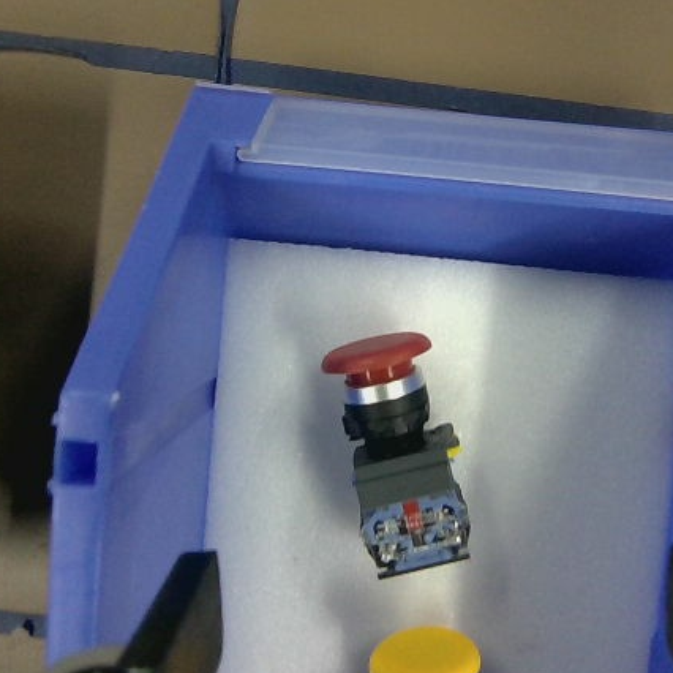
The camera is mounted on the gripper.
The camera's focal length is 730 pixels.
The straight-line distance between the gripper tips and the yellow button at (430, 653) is 11.8 centimeters.
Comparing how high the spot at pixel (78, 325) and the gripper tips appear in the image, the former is higher.
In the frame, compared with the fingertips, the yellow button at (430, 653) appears lower.
